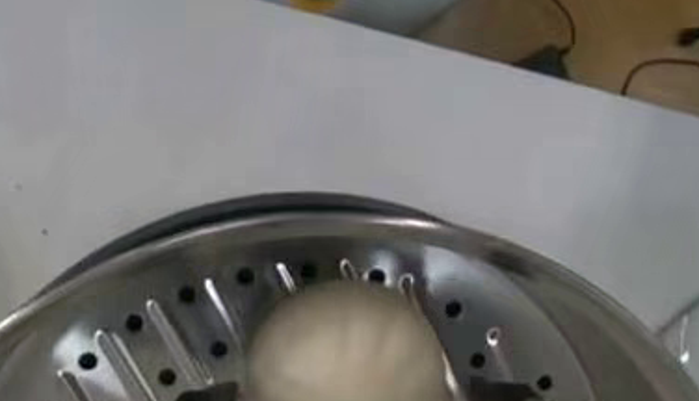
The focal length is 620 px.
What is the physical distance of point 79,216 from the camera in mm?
370

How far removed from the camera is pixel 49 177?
0.37 m

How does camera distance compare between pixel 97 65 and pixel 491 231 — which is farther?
pixel 491 231

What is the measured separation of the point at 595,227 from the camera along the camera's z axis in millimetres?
428

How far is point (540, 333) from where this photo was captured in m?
0.25

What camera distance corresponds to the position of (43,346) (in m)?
0.21

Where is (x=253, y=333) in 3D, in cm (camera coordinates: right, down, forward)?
(-3.7, 5.2, 23.6)

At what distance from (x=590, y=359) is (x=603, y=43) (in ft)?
3.67

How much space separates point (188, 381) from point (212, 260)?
0.05m

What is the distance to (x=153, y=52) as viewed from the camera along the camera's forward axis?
37.4cm

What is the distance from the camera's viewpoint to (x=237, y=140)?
38.5 centimetres

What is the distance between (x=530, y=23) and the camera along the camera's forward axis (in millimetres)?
1205

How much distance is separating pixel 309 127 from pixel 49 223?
0.17m

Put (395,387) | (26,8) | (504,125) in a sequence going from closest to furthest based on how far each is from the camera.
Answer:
(395,387) → (26,8) → (504,125)

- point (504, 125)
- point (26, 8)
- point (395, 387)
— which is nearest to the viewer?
point (395, 387)

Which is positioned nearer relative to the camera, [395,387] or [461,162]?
[395,387]

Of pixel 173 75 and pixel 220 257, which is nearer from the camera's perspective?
pixel 220 257

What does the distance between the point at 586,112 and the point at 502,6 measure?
2.751ft

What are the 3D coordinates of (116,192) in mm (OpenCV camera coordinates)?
(-142, -5, 373)

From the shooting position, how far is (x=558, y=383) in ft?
0.86

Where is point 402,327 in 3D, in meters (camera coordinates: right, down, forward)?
(0.020, 0.049, 0.234)

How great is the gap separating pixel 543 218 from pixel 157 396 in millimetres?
289

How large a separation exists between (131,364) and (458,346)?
129 mm
